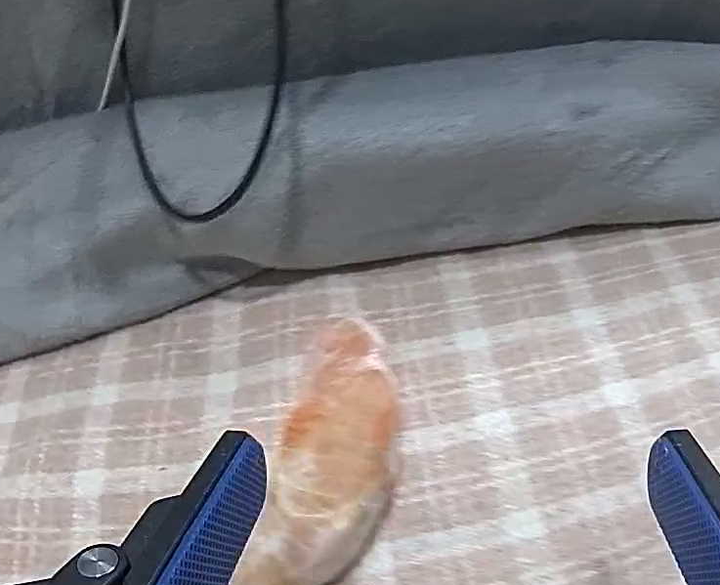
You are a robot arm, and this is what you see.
* **depth excess of the spot at pixel (145, 98) over the spot at pixel (57, 495):** 5.3 centimetres.
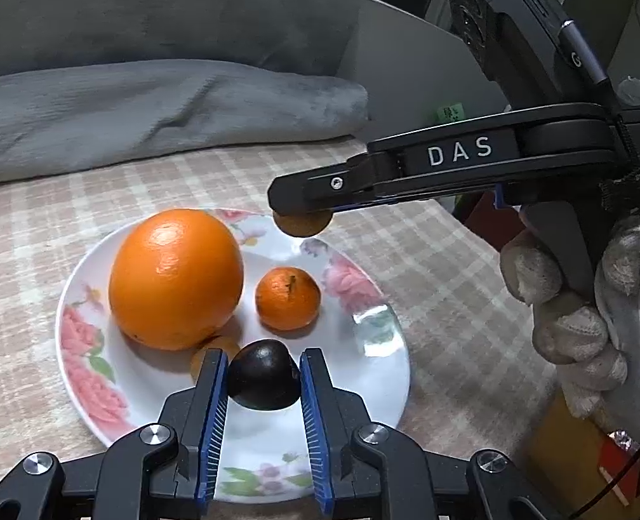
* **depth excess of the spot at pixel (373, 228) over the spot at pixel (181, 268):** 19.7 centimetres.
